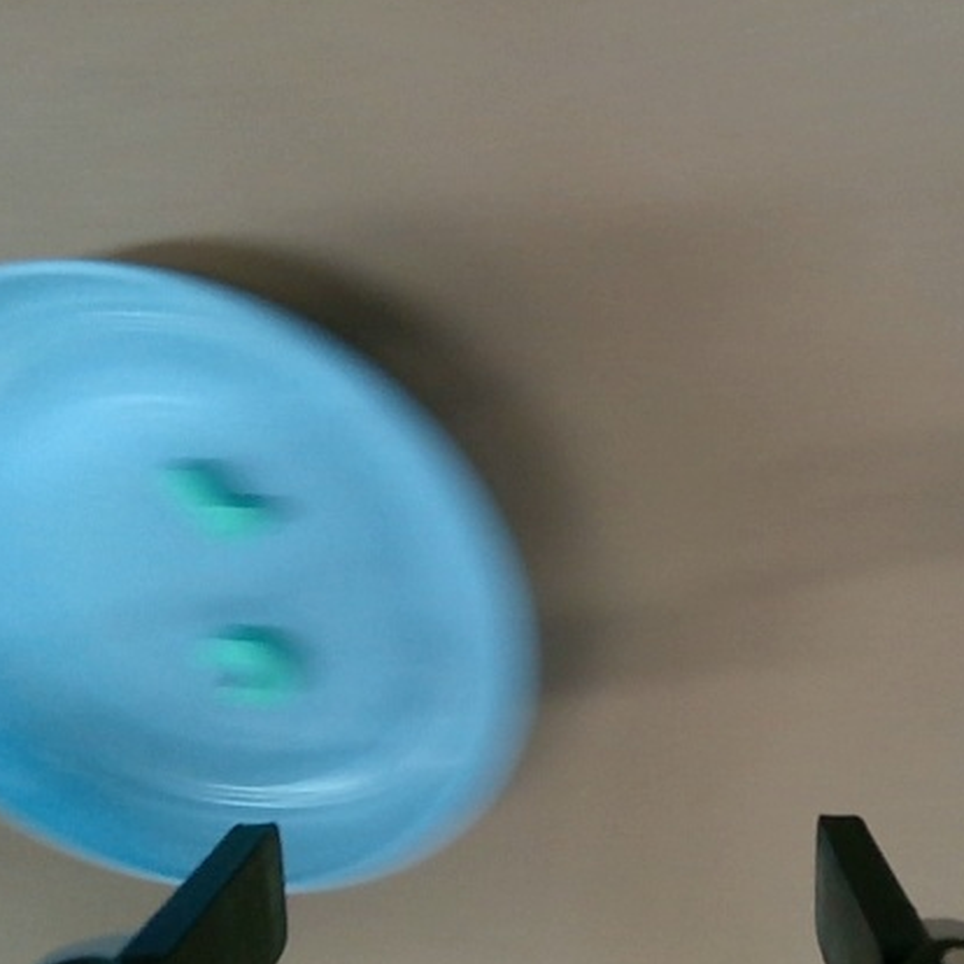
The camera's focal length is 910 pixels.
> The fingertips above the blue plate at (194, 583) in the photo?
No
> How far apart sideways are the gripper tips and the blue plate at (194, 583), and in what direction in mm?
Left 111 mm
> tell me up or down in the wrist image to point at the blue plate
Up
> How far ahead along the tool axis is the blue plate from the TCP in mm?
99 mm
